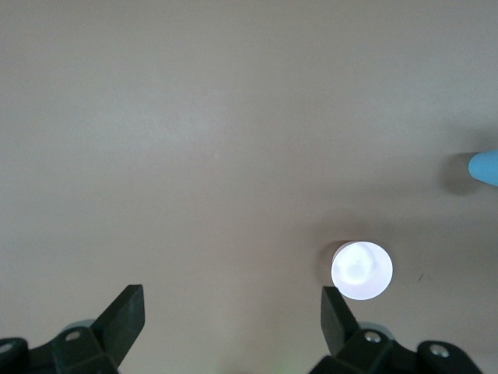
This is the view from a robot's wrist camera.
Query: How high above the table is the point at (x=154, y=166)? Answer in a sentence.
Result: Its height is 0.0 centimetres.
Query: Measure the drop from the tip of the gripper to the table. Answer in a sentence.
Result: I'd estimate 45.8 centimetres.
